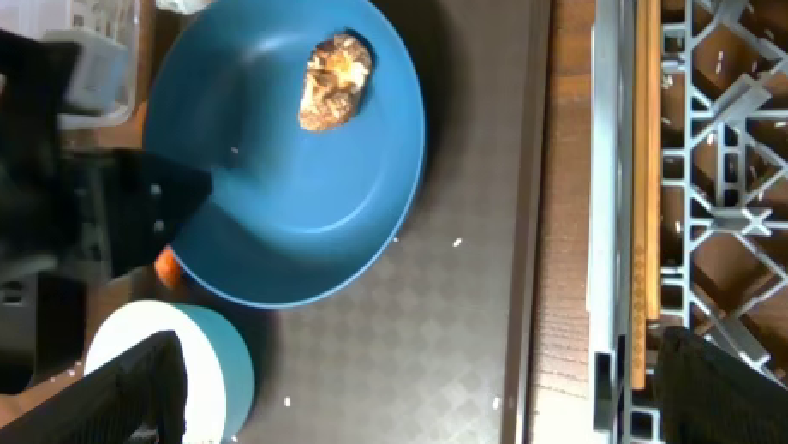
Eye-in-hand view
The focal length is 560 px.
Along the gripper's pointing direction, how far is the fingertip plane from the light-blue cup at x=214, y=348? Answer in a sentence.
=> To be level with the light-blue cup at x=214, y=348, the gripper must still advance 7.8 inches.
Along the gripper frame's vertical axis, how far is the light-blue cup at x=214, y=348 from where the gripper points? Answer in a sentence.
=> For the arm to point straight at the light-blue cup at x=214, y=348, its up/down shift in the gripper's own frame is 6.9 inches down.
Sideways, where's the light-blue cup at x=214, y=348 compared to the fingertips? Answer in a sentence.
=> Centering the tool tip on the light-blue cup at x=214, y=348 calls for a sideways translation of 5.2 inches to the left.
